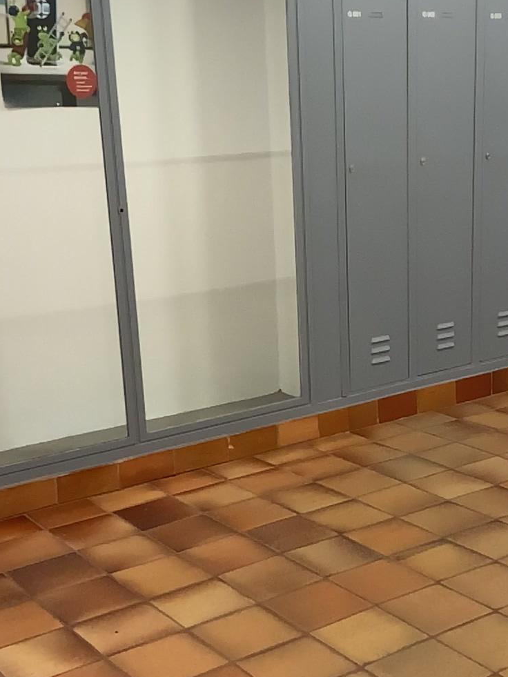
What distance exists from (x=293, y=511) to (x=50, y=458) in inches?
42.5

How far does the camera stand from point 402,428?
15.8 feet

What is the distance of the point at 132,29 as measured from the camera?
4443 mm

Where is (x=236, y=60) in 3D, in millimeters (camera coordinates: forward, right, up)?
(4803, -71, 1186)

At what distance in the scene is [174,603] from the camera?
3288 mm

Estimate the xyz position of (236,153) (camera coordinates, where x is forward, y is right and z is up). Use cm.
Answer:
(490, -7, 81)

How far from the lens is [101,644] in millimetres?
3061

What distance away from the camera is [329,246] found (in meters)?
4.76

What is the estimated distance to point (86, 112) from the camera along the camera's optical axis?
4399 mm

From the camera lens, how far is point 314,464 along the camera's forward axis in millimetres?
4431

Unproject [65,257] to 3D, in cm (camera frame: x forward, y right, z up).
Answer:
(450, -75, 32)

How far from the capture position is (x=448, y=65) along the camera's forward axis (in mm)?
4966

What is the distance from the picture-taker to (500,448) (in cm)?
450
